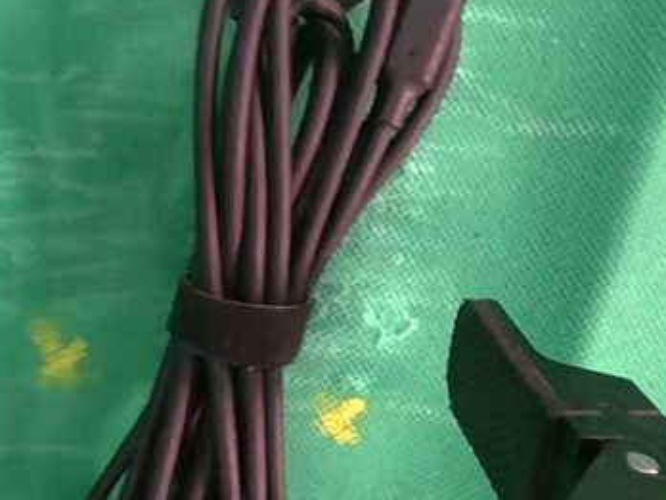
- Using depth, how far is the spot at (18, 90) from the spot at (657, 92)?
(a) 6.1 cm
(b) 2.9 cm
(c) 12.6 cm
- (c)
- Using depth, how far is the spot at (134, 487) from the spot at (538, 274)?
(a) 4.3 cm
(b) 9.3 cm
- (b)
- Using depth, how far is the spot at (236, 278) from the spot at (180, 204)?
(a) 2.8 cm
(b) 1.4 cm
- (a)
